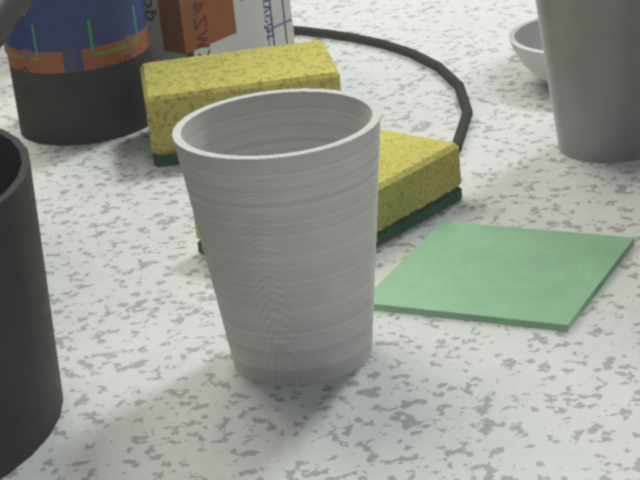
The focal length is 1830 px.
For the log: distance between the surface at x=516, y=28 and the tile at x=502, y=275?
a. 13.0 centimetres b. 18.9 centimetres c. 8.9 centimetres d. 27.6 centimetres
d.
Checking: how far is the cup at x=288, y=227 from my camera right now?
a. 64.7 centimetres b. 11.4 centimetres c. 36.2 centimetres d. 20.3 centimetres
a.
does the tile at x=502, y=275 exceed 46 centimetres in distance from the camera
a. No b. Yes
b.
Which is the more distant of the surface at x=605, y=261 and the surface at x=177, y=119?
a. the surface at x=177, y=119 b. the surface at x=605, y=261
a.
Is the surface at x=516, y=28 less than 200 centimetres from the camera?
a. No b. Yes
b.
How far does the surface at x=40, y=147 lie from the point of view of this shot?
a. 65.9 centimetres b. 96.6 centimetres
b.
